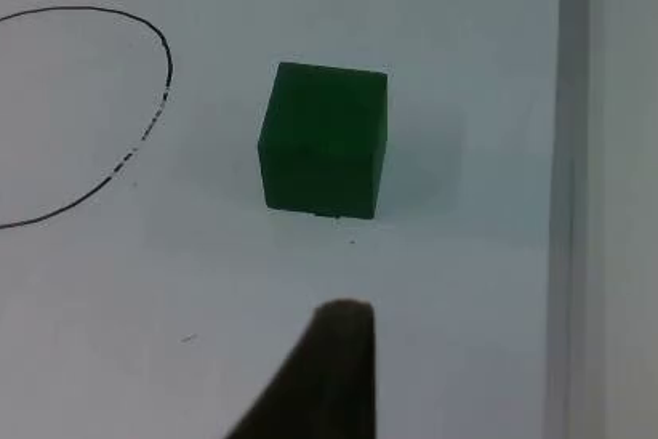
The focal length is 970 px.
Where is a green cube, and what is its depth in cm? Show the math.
Pixel: (322, 132)
Edges: (314, 213), (330, 68)
Apparent size = √((330 - 314)² + (213 - 68)²) = 146 px
Physical size ≈ 6.6 cm
Depth = focal length · physical size / apparent size = 970 · 6.6 / 146 = 43.8 cm
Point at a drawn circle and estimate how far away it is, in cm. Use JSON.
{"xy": [60, 68], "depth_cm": 50.2}
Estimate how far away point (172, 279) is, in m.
0.423
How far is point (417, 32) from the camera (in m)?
0.523
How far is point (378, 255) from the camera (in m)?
0.432
